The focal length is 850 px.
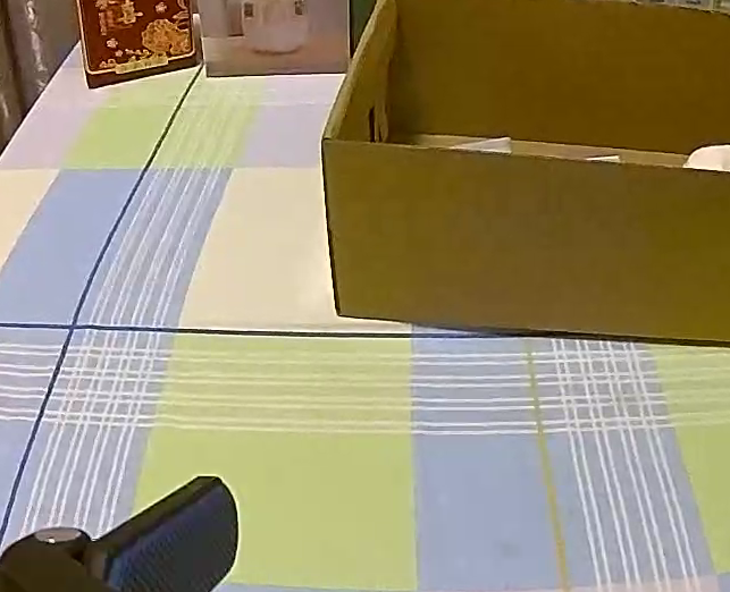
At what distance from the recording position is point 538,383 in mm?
481

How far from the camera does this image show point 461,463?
441 millimetres

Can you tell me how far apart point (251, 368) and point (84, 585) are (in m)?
0.41

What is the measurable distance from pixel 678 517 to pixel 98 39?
615 mm

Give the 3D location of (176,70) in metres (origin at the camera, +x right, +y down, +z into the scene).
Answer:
(-0.182, -0.208, 0.765)

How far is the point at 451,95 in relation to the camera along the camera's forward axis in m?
0.64

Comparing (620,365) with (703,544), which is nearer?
(703,544)

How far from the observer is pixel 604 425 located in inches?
17.90

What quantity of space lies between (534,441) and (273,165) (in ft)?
1.03

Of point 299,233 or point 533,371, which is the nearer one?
point 533,371

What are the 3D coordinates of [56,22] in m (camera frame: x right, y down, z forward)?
(-0.675, -0.567, 1.658)

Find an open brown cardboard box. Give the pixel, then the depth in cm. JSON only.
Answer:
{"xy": [607, 253], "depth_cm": 45.3}

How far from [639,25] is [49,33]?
1.46 m

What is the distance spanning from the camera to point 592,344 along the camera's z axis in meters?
0.50

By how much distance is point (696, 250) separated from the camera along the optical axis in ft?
1.45

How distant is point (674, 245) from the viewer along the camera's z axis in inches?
17.31

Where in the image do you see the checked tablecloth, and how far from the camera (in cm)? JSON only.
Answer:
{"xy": [335, 468], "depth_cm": 44.3}

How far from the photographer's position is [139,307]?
0.54 meters

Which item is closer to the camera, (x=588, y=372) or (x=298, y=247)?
(x=588, y=372)
